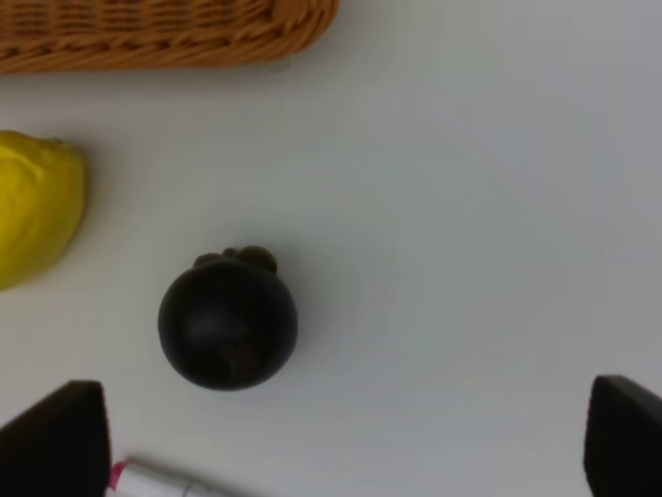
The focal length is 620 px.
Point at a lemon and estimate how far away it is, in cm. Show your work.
Position in the image: (42, 171)
Opposite edges: (42, 140), (42, 270)
Span in the image = 270 - 140 = 130 px
Real span ≈ 6.3 cm
Distance from the camera = focal length · real span / span in the image = 620 · 6.3 / 130 = 30.0 cm
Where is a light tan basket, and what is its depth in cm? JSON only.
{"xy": [49, 41], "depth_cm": 27.6}
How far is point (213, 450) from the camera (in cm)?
31.5
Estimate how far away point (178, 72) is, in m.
0.346
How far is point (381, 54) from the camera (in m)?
0.348
